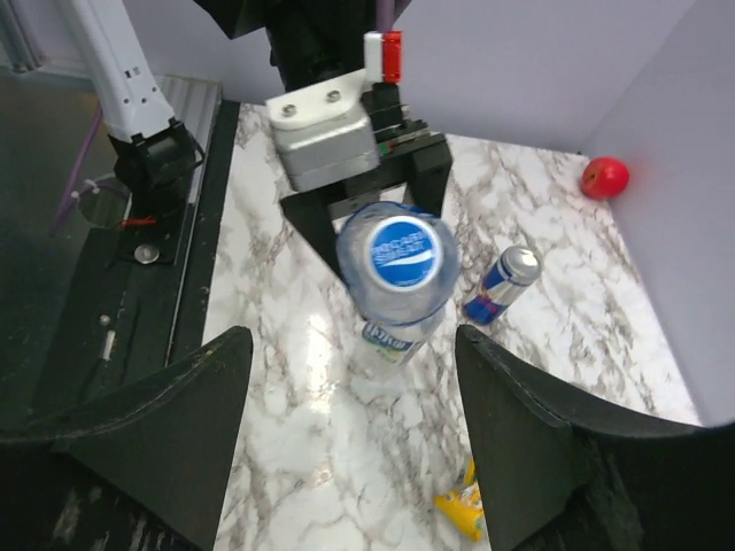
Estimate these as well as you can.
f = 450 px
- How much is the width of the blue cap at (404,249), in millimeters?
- Somewhere near 29 millimeters.
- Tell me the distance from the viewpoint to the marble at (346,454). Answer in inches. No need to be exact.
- It's about 20 inches away.
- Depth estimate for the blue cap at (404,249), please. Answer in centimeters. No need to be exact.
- Around 17 centimeters.
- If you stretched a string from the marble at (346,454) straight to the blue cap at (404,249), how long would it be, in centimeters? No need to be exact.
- About 41 centimeters.
